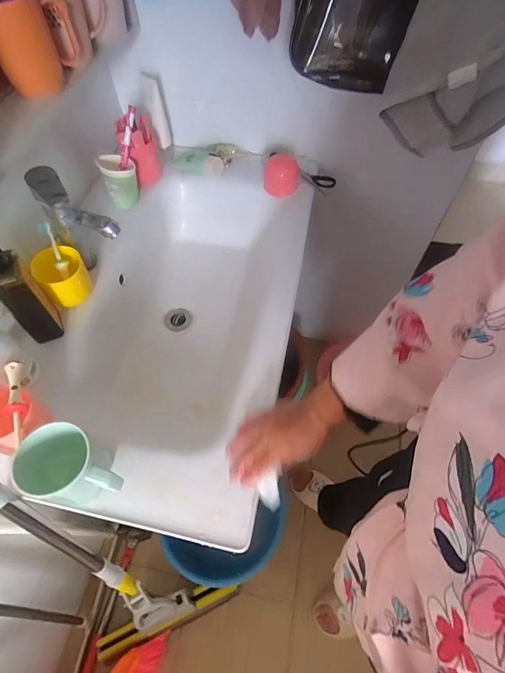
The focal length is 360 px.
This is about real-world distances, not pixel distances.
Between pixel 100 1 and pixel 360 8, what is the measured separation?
19.01 inches

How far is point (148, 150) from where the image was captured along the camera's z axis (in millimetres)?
752

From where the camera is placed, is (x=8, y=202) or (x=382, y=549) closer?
(x=382, y=549)

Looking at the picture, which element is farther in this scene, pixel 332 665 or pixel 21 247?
pixel 332 665

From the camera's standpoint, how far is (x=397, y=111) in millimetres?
585

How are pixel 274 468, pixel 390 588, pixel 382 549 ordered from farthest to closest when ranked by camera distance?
pixel 274 468 > pixel 382 549 > pixel 390 588

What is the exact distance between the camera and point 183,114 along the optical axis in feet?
2.936

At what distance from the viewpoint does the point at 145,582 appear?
3.262ft

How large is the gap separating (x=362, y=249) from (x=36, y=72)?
83.2 cm

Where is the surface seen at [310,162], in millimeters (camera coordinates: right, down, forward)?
(144, -430, 880)

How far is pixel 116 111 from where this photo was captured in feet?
2.878

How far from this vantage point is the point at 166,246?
2.760ft

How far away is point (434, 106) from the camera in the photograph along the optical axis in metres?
0.567

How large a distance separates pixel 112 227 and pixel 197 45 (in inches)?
16.90

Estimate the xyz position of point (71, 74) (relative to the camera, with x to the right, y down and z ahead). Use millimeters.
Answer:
(-289, -418, 568)

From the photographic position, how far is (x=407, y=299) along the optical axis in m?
0.337

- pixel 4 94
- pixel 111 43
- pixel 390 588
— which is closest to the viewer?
pixel 390 588

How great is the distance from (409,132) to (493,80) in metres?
0.124

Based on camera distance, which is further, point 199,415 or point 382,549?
point 199,415

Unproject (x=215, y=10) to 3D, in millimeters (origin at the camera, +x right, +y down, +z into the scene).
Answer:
(-63, -553, 604)

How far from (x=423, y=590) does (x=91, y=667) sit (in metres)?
1.194

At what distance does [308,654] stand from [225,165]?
1.311 meters

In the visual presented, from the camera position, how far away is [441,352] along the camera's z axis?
12.87 inches
